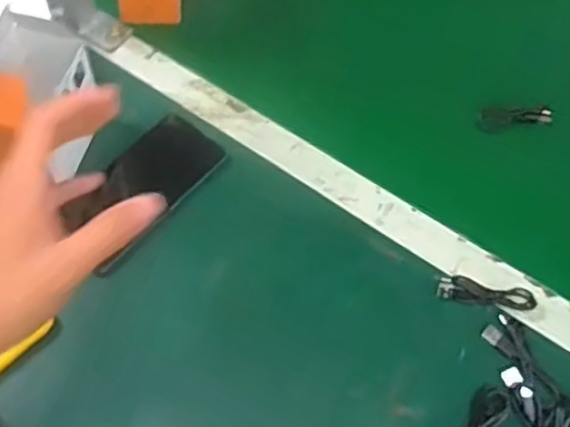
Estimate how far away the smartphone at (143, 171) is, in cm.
60.7
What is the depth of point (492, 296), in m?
0.553
